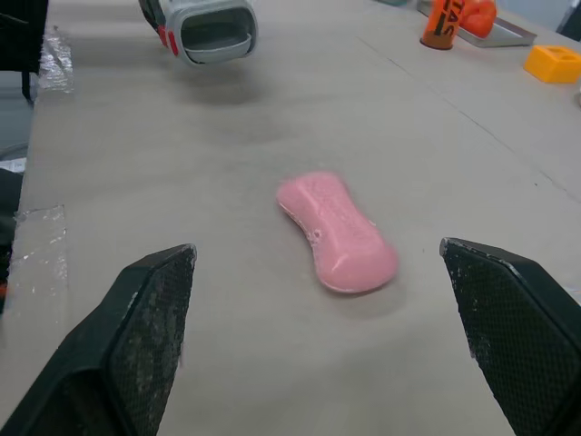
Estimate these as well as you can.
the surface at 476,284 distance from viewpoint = 8.3 centimetres.
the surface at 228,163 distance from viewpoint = 26.3 centimetres.
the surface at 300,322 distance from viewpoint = 17.6 centimetres.
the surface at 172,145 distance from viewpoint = 27.4 centimetres.
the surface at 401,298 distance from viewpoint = 19.1 centimetres.
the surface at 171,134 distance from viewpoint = 28.4 centimetres.
